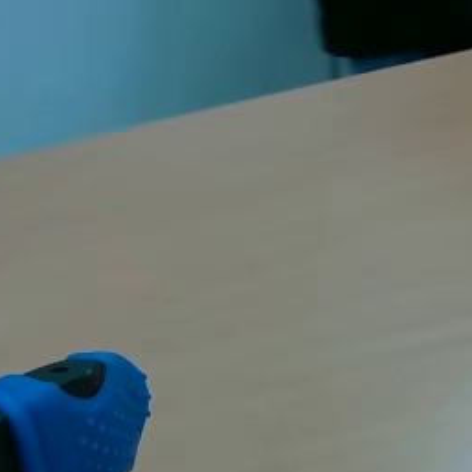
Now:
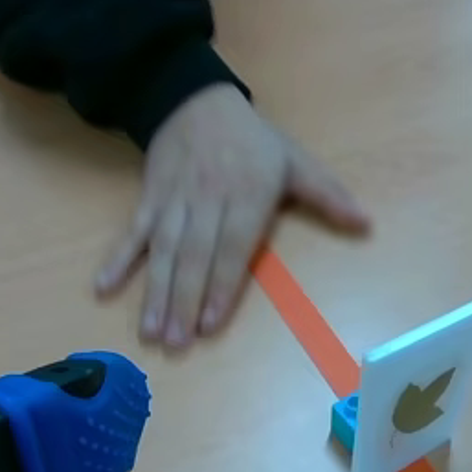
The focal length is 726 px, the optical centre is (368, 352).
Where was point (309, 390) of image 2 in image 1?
out of view
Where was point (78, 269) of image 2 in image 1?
out of view
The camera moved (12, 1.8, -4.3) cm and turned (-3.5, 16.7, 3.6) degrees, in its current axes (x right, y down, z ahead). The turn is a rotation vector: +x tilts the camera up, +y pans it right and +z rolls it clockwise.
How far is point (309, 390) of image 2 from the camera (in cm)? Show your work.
Match in image 1: out of view, so can't triangulate
Depth: about 35.2 cm
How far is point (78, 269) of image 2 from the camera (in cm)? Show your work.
Match in image 1: out of view, so can't triangulate
Depth: about 38.2 cm
